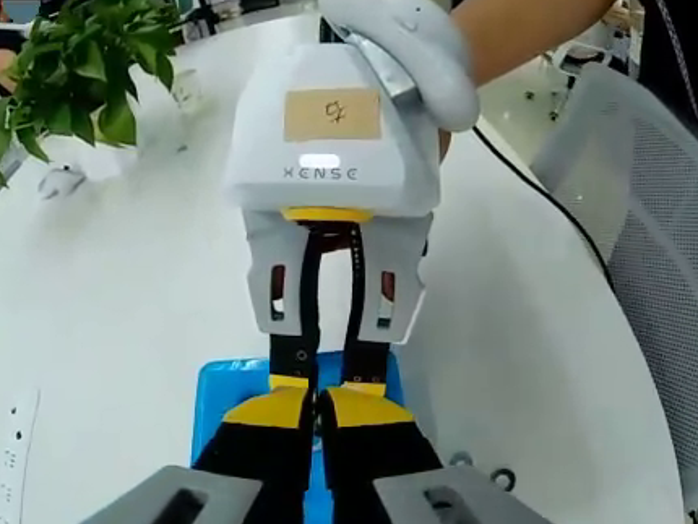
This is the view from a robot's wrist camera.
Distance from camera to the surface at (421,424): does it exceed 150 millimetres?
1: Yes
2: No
1

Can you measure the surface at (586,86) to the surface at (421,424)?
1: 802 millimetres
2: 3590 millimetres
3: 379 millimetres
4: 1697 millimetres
3

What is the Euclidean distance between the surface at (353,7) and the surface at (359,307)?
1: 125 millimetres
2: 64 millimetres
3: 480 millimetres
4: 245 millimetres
1

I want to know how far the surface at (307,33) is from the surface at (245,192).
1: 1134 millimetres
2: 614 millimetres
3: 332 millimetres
1

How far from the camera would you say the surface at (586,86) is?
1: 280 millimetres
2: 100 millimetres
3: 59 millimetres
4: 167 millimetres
1

